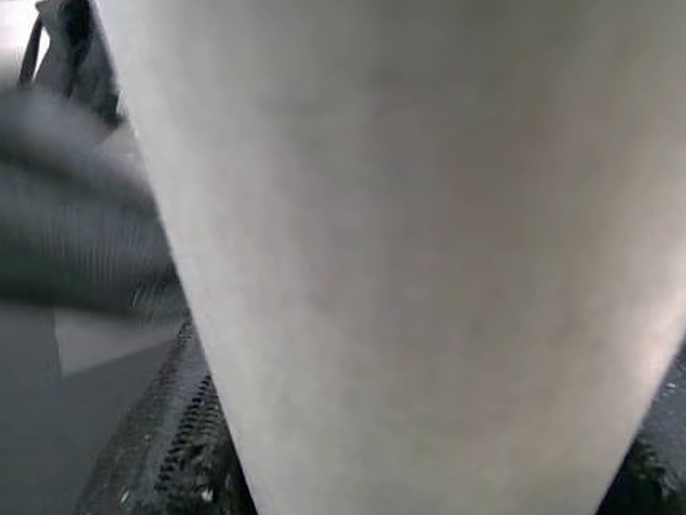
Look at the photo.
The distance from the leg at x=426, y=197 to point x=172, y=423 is 41 mm.
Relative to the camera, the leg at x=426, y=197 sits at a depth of 39 mm.
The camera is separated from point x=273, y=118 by 38 mm.
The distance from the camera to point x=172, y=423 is 66 mm.
